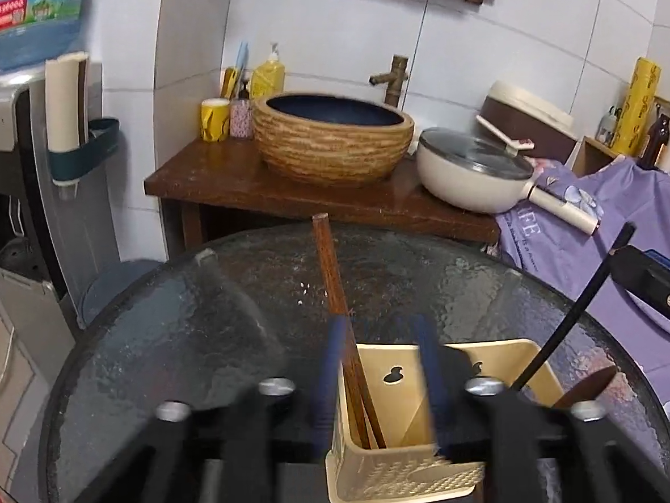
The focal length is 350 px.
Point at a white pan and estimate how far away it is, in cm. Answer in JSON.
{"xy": [473, 179], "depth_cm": 69.3}
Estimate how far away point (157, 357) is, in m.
0.305
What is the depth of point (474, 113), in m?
1.065
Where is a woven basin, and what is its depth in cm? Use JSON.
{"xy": [335, 139], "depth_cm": 64.8}
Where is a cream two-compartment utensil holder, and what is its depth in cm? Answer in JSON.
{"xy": [405, 469], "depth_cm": 16.3}
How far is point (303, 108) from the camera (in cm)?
89.2
